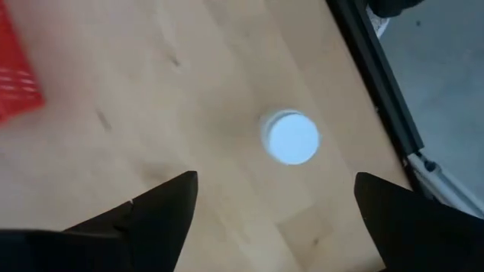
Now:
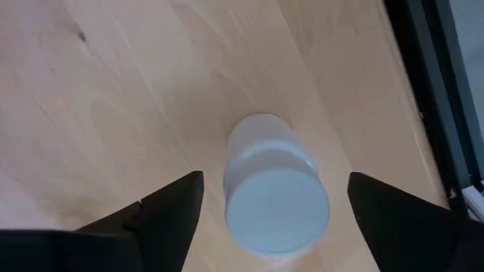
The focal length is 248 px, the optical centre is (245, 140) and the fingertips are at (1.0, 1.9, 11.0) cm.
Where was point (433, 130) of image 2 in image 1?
[385, 117]
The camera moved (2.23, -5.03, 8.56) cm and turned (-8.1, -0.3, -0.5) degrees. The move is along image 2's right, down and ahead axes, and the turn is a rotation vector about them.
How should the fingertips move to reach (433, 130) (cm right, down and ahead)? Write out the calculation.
Match in image 1: (385, 117)
Lens distortion: small
Without the rotation = (385, 117) rotated by (8.1, 0.3, 0.5) degrees = (390, 82)
Parallax in y = 82 - 130 = -48 px
Pixels from centre = 82 - 140 = -58 px
Depth = (focal length × move down - pixels from centre × move ahead) / parallax = (248 × (-5.03) - (-58) × 8.56) / (-48) = (-1247.44 - (-496.48)) / (-48) = -750.96 / (-48) = 15.6 cm
Right of the camera ≈ 12.0 cm
Down from the camera ≈ -0.6 cm
From the fingertips = (right, down, depth) - fingertips = (12.0, -0.6, 15.6) - (1.0, 1.9, 11.0) = (11.0, -2.5, 4.6) cm
Would closing now pinch that exact spot? no
